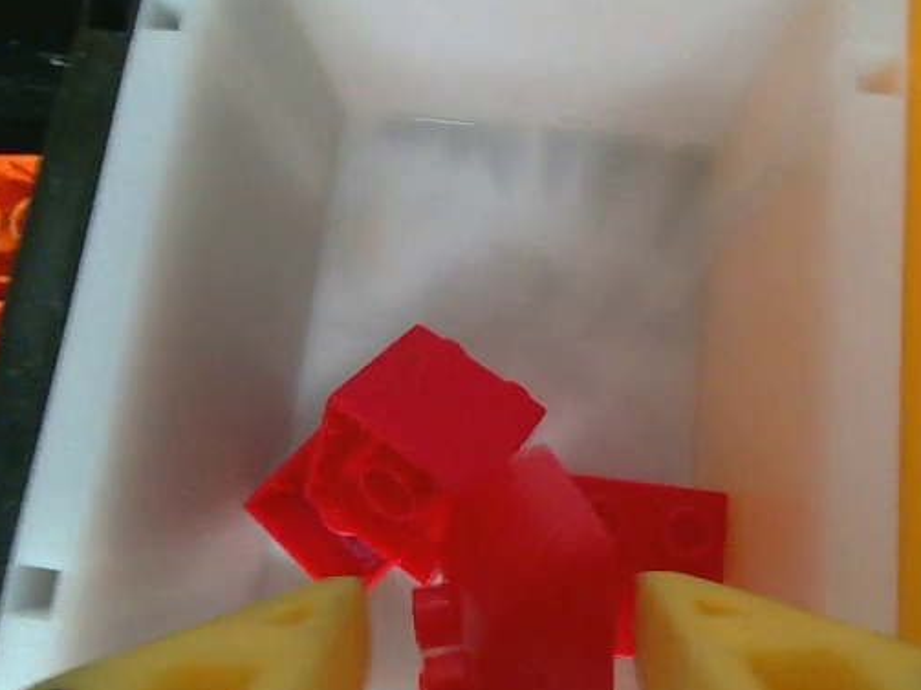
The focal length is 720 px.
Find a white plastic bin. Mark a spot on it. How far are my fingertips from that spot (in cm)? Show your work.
Where the fingertips would meet: pixel (503, 608), depth ≈ 9.3 cm
White plastic bin: pixel (585, 136), depth ≈ 18.9 cm
Ahead = object depth - fingertip depth = 18.9 - 9.3 = 9.6 cm
Right of the fingertips ≈ 2.3 cm
Down from the fingertips ≈ -8.9 cm
Total distance = sqrt(ahead^2 + right^2 + down^2) = sqrt(9.6^2 + 2.3^2 + (-8.9)^2) = 13.3 cm
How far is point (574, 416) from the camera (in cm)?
17.6
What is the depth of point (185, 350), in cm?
12.0
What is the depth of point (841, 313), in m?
0.102
